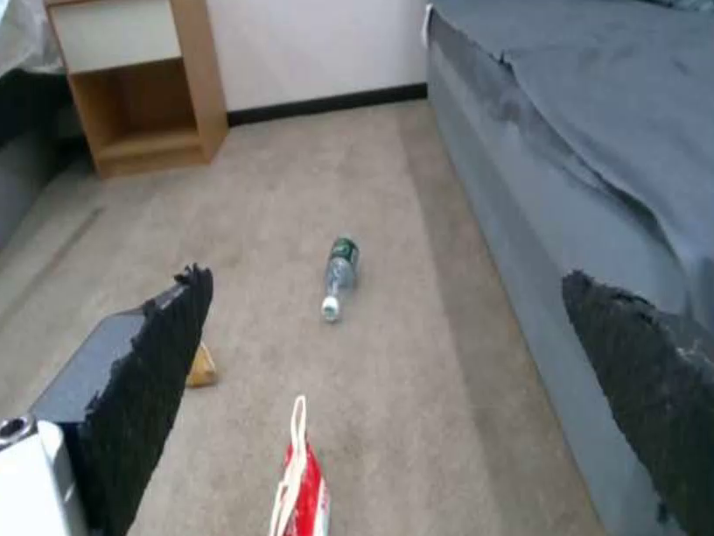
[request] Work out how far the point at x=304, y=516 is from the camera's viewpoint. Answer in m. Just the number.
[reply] 0.53
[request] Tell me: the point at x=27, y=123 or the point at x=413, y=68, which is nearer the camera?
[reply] point at x=27, y=123
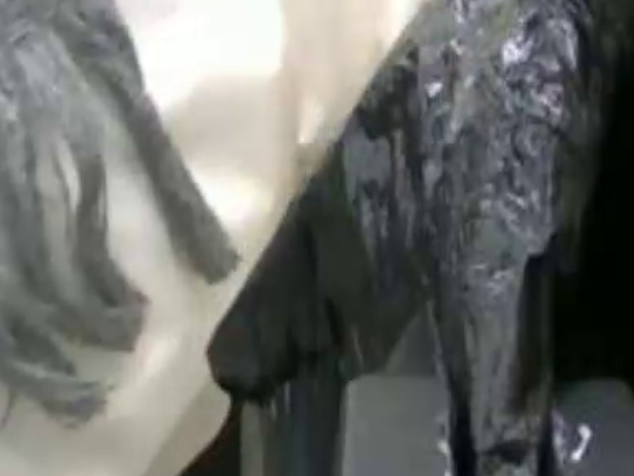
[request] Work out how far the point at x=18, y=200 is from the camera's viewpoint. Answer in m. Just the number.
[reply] 0.27
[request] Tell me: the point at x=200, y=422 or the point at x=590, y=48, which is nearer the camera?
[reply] point at x=590, y=48
